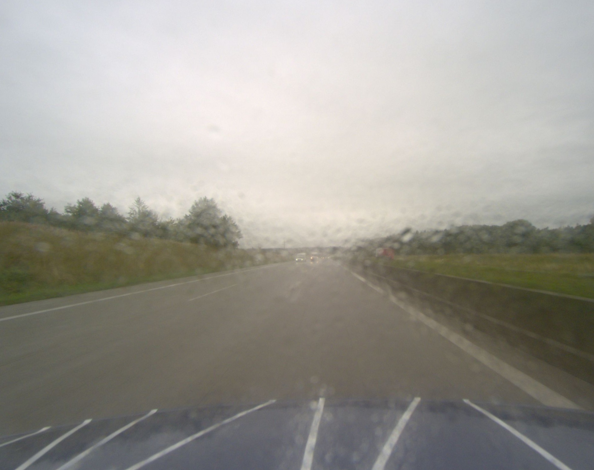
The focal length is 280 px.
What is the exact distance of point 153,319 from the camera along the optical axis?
315 inches

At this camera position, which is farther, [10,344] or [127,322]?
[127,322]

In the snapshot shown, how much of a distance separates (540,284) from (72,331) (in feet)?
37.4

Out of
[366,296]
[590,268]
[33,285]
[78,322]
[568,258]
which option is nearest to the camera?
[78,322]

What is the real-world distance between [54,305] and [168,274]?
1260 cm

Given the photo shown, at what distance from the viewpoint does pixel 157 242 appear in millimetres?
38487

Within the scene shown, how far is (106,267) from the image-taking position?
2184cm

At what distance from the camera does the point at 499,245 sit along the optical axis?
56024 millimetres

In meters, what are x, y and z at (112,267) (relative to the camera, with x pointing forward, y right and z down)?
(22.85, -14.01, 2.61)

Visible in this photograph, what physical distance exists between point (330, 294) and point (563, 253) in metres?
37.3

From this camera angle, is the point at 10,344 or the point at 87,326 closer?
the point at 10,344

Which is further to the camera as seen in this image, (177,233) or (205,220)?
(177,233)

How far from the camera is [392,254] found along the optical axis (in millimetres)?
68284

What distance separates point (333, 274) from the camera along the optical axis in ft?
71.8

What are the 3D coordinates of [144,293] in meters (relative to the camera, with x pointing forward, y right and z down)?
(14.41, -7.41, 2.93)

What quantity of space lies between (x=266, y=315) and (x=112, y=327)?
3.77 m

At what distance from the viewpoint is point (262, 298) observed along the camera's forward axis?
35.6 ft

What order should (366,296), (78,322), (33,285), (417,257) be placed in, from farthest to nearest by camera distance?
(417,257), (33,285), (366,296), (78,322)

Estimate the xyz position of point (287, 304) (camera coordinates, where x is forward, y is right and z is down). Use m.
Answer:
(9.45, -0.27, 2.39)

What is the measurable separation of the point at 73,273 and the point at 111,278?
2879mm

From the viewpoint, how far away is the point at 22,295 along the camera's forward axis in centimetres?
1480

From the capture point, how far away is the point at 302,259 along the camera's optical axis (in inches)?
2874

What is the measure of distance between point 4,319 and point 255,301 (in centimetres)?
726
